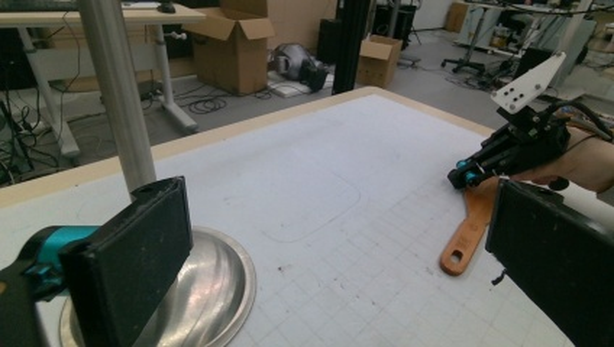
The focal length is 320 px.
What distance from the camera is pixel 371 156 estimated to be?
1.612 ft

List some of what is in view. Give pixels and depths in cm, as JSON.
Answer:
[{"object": "spatula", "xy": [468, 233], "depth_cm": 34.8}]

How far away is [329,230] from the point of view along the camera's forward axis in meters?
0.345

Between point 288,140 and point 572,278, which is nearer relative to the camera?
point 572,278

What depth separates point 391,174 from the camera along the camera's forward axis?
454mm

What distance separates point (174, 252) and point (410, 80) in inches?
133.14

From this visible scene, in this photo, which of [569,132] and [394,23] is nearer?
[569,132]

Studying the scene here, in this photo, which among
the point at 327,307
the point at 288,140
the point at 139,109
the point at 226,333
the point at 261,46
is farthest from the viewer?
the point at 261,46

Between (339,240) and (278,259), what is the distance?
6.9 centimetres

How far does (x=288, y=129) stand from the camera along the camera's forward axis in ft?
1.791

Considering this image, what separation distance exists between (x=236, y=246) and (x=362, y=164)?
0.236 metres

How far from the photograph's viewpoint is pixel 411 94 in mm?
2755

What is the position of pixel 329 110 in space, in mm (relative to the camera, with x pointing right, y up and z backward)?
(44, 127, -634)

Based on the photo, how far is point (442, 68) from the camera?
3620mm

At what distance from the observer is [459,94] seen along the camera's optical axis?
2901 millimetres

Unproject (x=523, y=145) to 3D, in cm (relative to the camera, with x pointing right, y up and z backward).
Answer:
(26.4, 3.4, -38.1)

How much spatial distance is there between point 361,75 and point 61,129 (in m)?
2.202

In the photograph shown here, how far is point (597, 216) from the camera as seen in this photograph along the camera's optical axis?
416 mm
